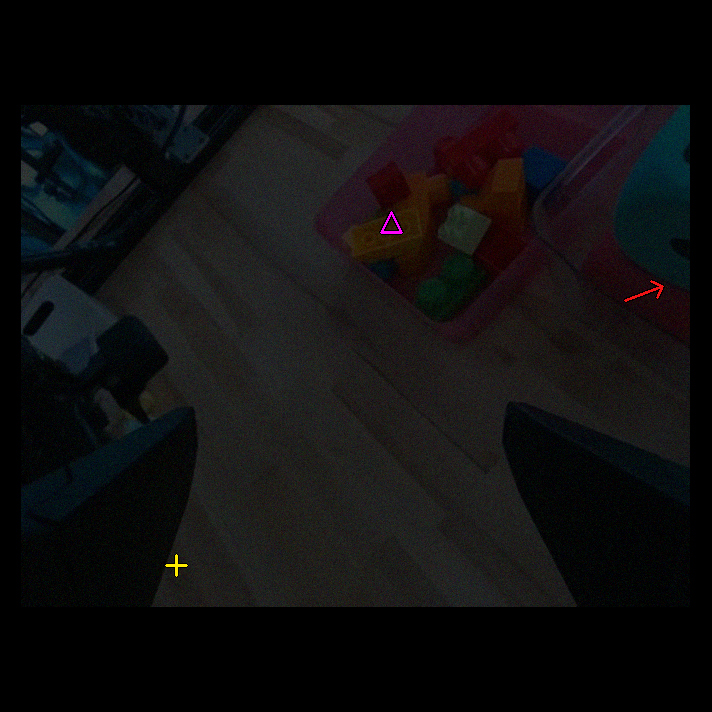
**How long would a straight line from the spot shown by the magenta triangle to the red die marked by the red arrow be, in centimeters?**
21 cm

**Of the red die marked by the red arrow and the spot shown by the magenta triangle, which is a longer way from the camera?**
the spot shown by the magenta triangle

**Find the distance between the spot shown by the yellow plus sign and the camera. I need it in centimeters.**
44 cm

